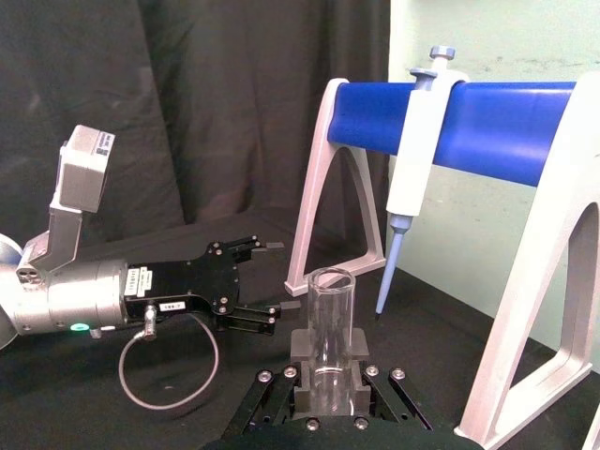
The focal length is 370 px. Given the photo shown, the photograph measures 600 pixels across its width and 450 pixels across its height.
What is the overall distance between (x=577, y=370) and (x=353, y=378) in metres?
0.331

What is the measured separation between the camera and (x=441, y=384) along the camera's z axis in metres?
0.368

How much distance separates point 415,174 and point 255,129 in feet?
1.722

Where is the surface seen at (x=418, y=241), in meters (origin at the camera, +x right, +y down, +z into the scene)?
(0.301, 0.040, 0.931)

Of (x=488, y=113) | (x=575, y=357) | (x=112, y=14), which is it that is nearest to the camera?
(x=488, y=113)

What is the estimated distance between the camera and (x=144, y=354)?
40.8 cm

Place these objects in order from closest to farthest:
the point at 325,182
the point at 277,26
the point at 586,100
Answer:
the point at 586,100
the point at 277,26
the point at 325,182

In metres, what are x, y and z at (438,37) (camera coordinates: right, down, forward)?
(0.276, -0.373, 0.727)

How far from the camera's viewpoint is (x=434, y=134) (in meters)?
0.300

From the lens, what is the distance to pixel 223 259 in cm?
36.0

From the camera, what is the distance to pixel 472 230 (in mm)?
789

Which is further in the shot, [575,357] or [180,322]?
[180,322]

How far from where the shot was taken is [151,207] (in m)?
0.716

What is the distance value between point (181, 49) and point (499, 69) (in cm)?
56.8

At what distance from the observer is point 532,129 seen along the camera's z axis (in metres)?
0.252

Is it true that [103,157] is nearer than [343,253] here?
Yes

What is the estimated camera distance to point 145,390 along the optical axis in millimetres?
364

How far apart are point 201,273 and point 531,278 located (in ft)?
0.866

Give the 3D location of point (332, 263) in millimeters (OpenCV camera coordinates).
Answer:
(53, 62, 598)

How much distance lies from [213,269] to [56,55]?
1.568 feet

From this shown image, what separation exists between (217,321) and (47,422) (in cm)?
18.6

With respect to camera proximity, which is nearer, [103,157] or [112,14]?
[103,157]

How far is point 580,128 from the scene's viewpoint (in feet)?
0.723
